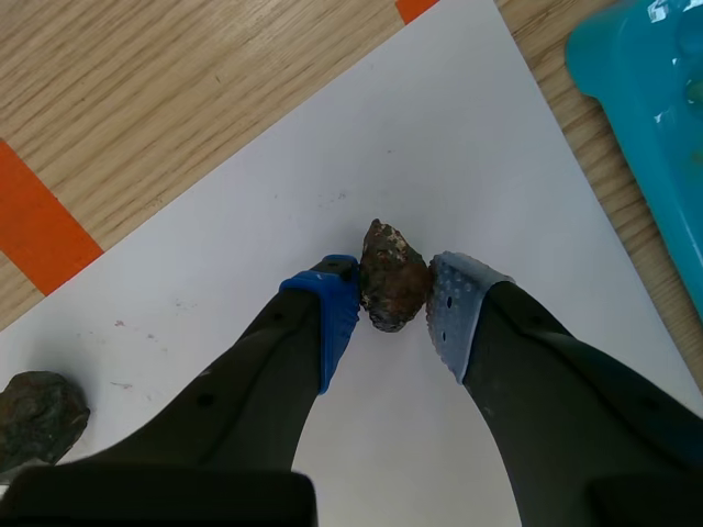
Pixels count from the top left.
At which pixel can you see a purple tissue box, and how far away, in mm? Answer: No purple tissue box in view, so I can't say.
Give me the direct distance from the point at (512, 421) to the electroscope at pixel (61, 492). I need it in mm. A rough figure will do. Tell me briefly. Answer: This photo doesn't show any electroscope.
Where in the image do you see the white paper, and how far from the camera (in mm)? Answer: (461, 144), 115 mm
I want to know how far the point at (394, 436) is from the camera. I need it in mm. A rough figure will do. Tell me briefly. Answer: Estimated at 133 mm.
